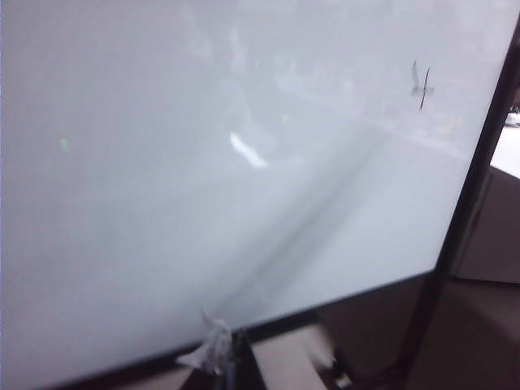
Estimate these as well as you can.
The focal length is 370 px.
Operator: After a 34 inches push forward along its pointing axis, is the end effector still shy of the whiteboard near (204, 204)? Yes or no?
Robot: No.
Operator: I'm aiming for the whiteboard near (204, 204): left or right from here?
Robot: To grasp the whiteboard near (204, 204), the jaws have to slide left.
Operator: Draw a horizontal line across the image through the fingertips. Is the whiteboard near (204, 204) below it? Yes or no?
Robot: No.
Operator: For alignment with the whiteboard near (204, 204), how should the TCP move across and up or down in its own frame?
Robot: To center the whiteboard near (204, 204) on the tool axis, the gripper moves 3.1 inches left and 6.7 inches down.
